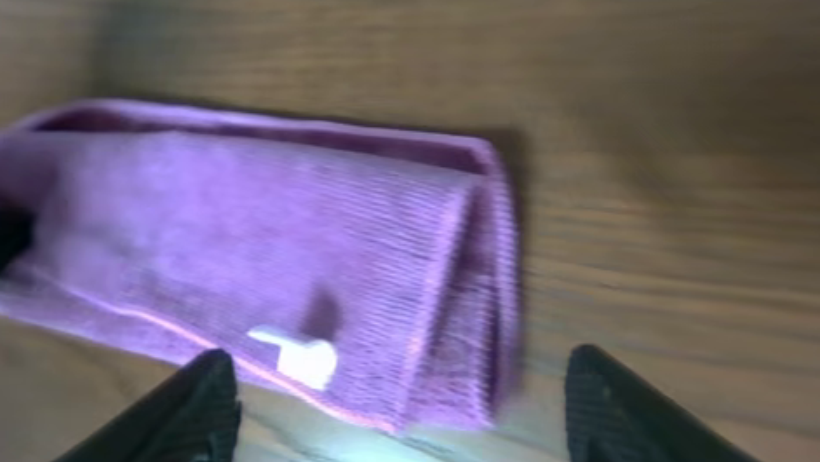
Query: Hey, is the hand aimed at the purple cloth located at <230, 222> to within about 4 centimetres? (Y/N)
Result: N
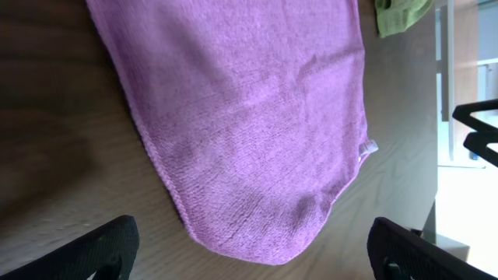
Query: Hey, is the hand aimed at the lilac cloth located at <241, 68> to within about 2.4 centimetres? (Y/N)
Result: N
